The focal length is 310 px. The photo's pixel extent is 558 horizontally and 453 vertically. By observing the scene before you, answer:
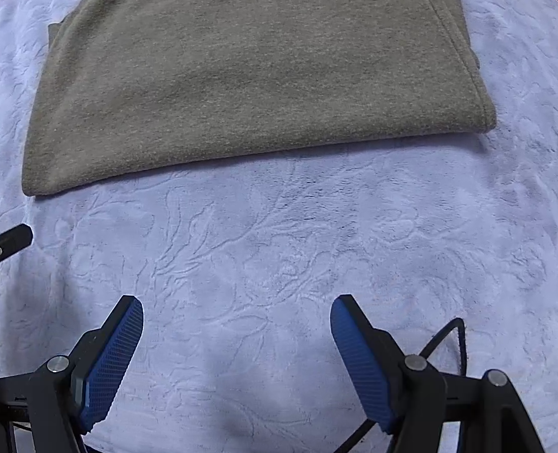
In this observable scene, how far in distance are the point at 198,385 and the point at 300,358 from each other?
77mm

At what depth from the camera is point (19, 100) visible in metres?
0.276

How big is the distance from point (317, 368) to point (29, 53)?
516 millimetres

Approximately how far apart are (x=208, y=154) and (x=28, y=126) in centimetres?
23.2

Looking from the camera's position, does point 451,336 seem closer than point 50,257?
Yes

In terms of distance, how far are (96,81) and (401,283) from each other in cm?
31.0

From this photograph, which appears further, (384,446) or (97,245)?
(97,245)

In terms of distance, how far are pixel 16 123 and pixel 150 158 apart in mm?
242

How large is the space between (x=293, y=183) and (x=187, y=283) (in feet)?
0.342

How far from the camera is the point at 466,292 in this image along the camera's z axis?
0.190 metres

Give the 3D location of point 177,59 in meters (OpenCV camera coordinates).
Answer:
(-0.079, -0.137, 0.219)

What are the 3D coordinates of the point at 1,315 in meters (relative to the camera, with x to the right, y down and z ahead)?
(-0.311, 0.106, 0.241)

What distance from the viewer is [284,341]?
0.202 metres

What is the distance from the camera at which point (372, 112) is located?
7.74 inches

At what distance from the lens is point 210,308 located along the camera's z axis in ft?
0.695

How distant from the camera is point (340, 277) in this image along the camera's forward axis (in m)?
0.204

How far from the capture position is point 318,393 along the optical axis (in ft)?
0.634

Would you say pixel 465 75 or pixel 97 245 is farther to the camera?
pixel 97 245

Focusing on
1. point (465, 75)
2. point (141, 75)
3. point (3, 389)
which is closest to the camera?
point (3, 389)

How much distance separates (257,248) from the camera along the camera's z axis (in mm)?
214

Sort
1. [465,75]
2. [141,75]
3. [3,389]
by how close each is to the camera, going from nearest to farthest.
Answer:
[3,389] < [465,75] < [141,75]

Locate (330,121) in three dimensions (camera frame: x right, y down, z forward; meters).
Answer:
(0.036, -0.070, 0.201)

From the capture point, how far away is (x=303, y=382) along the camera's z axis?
196 mm
